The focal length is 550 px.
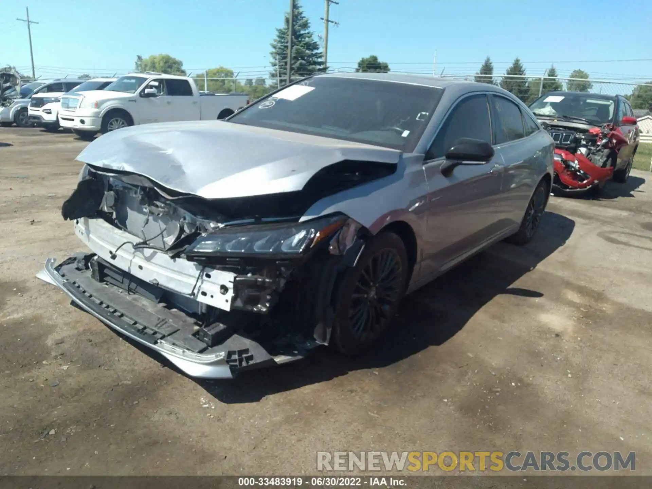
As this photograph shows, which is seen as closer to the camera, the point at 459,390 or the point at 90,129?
the point at 459,390

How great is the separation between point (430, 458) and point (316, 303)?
998 millimetres

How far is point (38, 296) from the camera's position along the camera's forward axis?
4246 millimetres

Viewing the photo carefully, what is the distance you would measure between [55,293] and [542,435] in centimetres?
361

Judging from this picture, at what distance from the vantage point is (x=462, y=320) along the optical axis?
14.3ft

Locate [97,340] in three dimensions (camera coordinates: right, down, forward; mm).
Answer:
(-1510, 634, 3619)

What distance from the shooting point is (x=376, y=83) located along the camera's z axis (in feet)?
14.8

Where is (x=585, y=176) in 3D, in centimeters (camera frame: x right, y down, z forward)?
(437, -114, 923)

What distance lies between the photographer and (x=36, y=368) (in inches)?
129

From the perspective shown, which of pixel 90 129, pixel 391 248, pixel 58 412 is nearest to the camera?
pixel 58 412

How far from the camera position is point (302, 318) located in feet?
10.2

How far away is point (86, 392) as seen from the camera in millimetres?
3078

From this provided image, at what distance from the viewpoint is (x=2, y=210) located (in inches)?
262

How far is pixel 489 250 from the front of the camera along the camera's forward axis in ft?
20.3

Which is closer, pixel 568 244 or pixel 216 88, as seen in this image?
pixel 568 244

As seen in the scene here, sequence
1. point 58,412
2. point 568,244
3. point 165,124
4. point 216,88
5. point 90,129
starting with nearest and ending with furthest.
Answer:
point 58,412 < point 165,124 < point 568,244 < point 90,129 < point 216,88

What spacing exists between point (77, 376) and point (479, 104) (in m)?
3.73

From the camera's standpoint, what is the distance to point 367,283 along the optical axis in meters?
3.42

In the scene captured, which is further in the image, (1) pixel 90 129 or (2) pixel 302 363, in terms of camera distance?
(1) pixel 90 129

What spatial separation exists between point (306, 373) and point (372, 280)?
706 millimetres

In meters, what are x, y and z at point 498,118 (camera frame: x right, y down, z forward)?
(1.60, -1.18, 5.10)

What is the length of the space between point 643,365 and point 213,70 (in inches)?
1292

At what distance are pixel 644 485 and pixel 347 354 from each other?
169 cm
